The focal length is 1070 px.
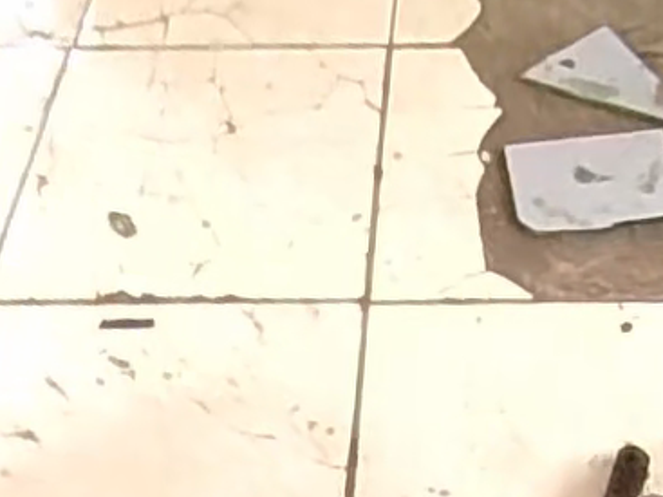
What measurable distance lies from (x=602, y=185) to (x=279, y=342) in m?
0.383

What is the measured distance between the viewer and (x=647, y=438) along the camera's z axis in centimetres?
97.1

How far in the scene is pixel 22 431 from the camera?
106.2cm

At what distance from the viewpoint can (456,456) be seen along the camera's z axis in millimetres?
991

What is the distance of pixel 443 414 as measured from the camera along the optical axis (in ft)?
3.340

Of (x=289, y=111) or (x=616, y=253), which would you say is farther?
(x=289, y=111)

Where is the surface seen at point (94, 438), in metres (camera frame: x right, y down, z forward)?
(-0.218, 0.180, 1.051)

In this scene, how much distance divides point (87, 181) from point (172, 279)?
16.9 centimetres

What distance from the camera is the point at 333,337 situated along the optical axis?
1.090 meters

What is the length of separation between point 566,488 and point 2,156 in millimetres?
726

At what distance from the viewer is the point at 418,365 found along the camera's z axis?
105.5 centimetres

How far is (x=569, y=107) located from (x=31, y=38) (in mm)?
664

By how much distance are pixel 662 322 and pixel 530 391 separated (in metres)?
0.154

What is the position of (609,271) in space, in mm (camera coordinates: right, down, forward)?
(290, 24, 1092)

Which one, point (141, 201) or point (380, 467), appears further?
point (141, 201)

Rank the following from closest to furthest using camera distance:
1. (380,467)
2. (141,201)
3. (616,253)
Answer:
(380,467) < (616,253) < (141,201)

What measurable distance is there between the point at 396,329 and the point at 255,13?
1.571 ft

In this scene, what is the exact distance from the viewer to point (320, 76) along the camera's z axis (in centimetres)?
128.6

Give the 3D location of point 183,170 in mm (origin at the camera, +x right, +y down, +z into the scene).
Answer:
(-157, -84, 1232)

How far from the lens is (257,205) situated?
119.2cm

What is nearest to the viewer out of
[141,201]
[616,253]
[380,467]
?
[380,467]

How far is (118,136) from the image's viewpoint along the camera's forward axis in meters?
1.270

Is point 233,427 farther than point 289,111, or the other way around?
point 289,111
